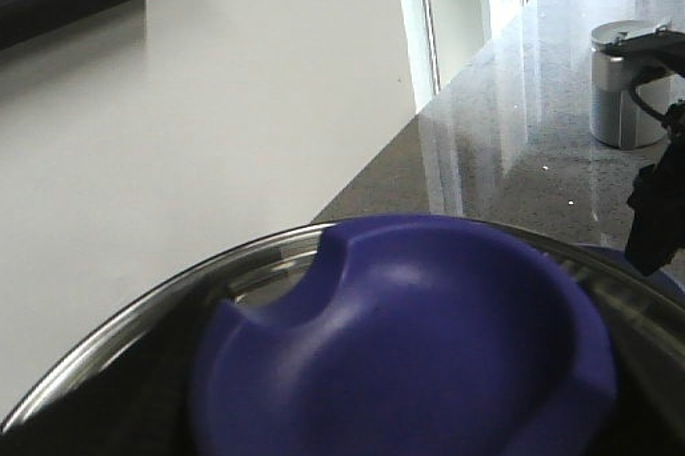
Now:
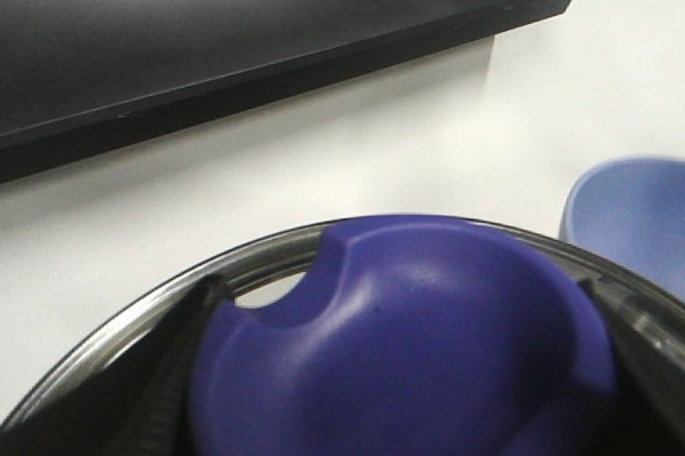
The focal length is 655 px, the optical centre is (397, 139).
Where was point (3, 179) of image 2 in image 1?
out of view
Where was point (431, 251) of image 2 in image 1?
moved
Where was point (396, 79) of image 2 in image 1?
[26, 66]
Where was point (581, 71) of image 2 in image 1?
[255, 27]
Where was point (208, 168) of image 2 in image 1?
out of view
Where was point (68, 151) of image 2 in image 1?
out of view
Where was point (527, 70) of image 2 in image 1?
[192, 34]
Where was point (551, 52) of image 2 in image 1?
[216, 12]
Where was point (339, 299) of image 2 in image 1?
moved
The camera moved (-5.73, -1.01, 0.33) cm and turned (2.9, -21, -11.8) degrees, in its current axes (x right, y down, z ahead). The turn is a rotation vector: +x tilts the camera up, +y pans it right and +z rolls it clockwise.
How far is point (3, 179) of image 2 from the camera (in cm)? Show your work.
Match in image 1: out of view, so can't triangulate
Depth ~ 27.7 cm
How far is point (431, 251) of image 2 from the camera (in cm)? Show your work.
Match in image 1: it moved, so can't triangulate
Depth ~ 10.8 cm
